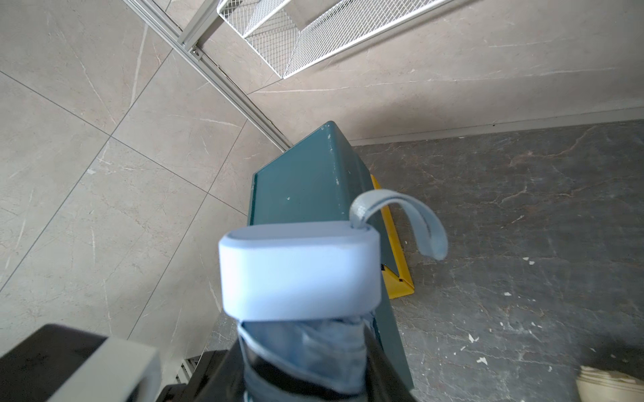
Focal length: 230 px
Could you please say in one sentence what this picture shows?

A gripper camera view shows a pale blue, rounded object with a strap in front of a teal box-like item on a dark, marbled floor.

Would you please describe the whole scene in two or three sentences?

A pale, rounded object with a loop strap is in the foreground, with a teal box-like item with a yellow part behind it. Large beige tiles and a metal rail are on the left, and a white mesh rack is at the top. The dark, marbled floor on the right has small pale scraps scattered on it.

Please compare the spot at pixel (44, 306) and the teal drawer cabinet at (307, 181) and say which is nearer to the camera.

the teal drawer cabinet at (307, 181)

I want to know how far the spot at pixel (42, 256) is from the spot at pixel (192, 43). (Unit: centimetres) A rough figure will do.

54 centimeters

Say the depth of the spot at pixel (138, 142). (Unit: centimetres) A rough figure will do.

56 centimeters

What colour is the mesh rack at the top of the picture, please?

White.

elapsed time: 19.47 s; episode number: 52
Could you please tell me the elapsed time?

The elapsed time is 19.47 s.

